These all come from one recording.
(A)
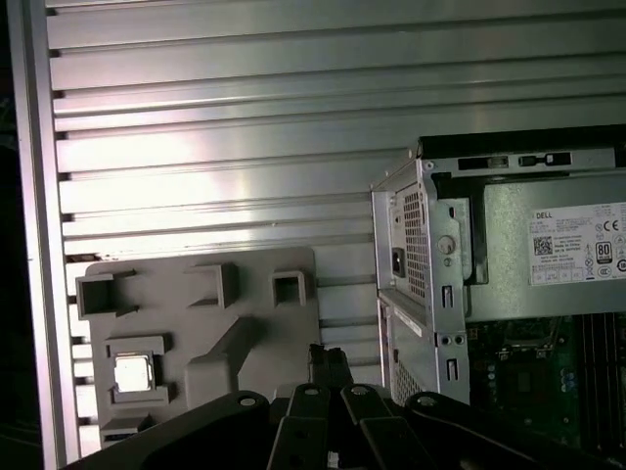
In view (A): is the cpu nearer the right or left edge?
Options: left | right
left
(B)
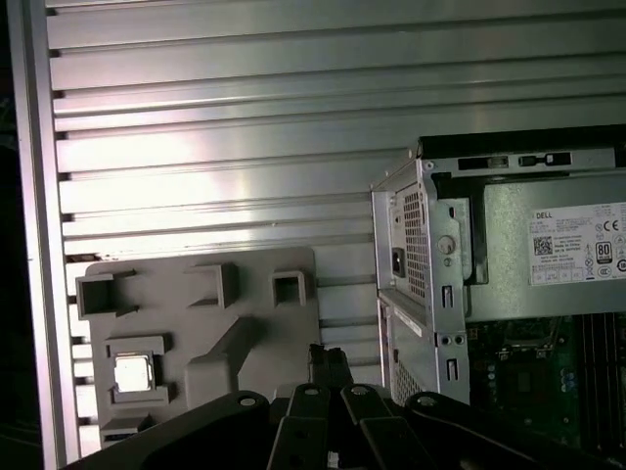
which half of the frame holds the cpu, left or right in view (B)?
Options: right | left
left
